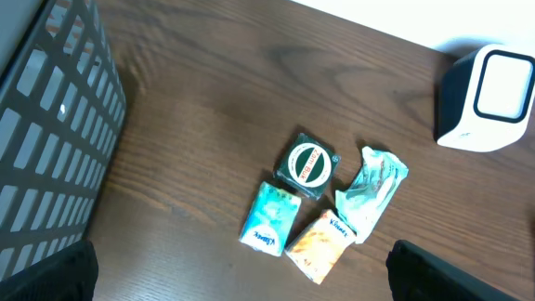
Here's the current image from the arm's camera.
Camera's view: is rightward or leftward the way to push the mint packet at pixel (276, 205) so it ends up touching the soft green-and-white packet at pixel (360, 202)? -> rightward
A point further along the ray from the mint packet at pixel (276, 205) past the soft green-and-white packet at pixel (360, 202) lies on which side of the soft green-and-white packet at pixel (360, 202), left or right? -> right
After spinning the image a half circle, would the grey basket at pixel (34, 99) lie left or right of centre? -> right
